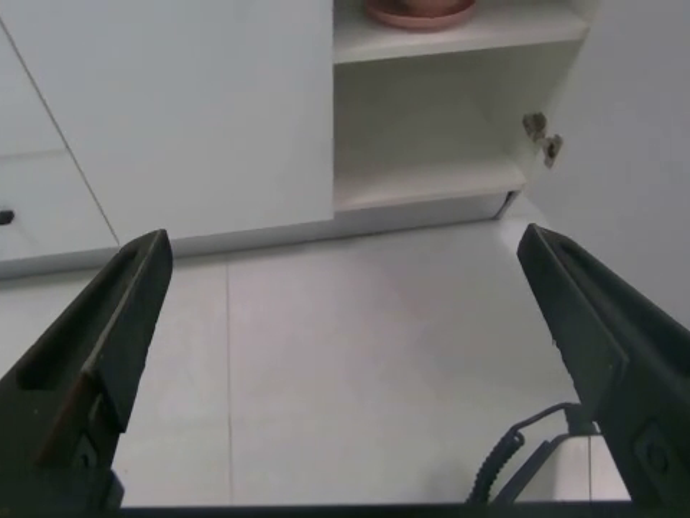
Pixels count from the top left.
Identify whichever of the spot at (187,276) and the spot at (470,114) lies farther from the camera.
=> spot at (470,114)
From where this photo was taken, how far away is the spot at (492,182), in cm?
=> 88.5
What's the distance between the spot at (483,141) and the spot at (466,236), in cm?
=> 19.4
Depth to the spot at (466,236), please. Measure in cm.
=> 98.0
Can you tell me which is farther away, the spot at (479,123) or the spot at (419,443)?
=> spot at (479,123)
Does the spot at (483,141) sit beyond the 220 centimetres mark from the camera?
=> No.
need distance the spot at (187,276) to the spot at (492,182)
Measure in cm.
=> 59.9
